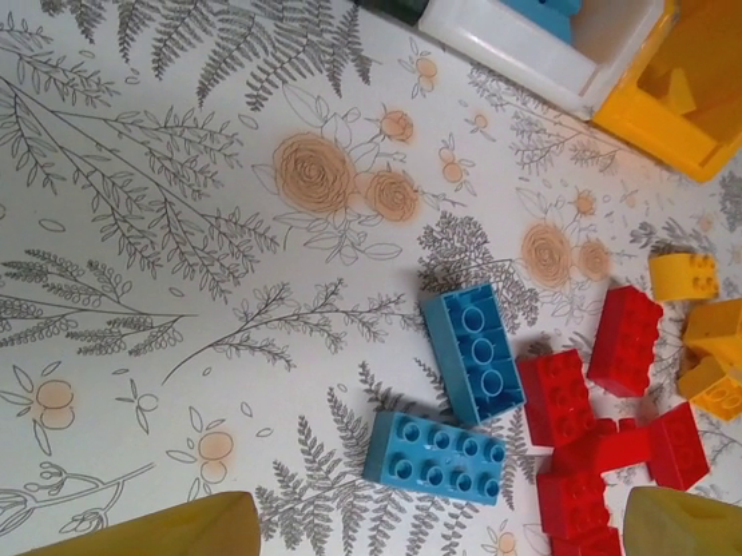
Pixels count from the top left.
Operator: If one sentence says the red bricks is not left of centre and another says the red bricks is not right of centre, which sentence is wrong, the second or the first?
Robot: the second
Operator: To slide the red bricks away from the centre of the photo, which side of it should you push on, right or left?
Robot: left
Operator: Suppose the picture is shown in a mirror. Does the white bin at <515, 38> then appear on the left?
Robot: yes
